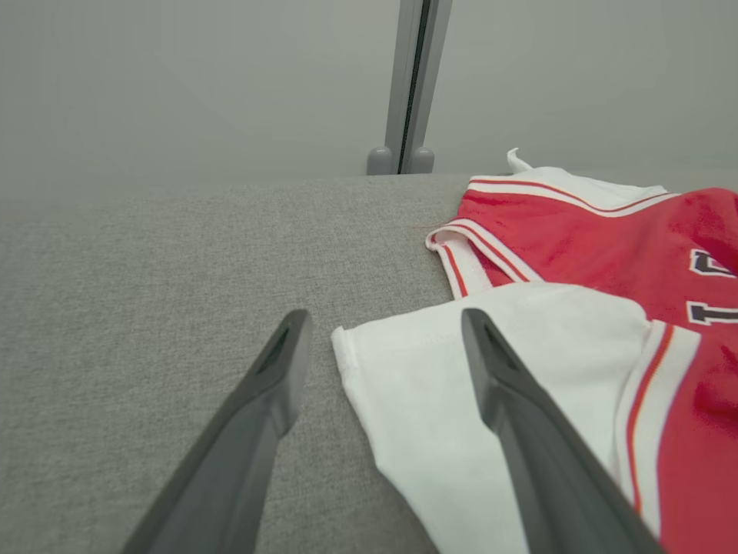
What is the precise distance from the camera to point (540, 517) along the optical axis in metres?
0.057

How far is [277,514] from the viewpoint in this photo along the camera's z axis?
112 mm

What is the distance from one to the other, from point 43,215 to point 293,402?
9.12 inches

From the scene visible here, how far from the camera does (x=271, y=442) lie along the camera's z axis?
3.04 inches

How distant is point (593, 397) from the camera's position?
13.6 cm

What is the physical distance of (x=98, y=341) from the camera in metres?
0.157

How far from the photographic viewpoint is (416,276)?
7.67 inches

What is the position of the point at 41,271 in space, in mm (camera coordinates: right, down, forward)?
(-159, -3, 189)

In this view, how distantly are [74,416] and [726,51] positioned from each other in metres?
0.933

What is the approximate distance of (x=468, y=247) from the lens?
0.208m

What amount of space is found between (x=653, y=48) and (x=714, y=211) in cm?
52.4

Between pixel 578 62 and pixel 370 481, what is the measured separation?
2.171 ft

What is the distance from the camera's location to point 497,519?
109 mm

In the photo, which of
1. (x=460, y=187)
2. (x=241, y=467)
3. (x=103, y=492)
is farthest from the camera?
(x=460, y=187)

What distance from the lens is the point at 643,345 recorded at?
142mm

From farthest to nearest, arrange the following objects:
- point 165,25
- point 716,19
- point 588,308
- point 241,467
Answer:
1. point 716,19
2. point 165,25
3. point 588,308
4. point 241,467

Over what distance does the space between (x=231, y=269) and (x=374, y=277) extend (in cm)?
7.2

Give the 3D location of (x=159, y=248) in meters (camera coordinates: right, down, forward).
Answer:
(-0.110, -0.015, 0.205)

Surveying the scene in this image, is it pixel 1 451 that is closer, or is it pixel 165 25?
pixel 1 451

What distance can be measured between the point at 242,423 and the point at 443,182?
26.1 centimetres

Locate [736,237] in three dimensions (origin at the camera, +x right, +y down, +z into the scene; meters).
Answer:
(0.216, -0.024, 0.200)

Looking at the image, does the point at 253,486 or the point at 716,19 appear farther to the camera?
the point at 716,19

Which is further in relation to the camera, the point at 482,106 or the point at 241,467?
the point at 482,106
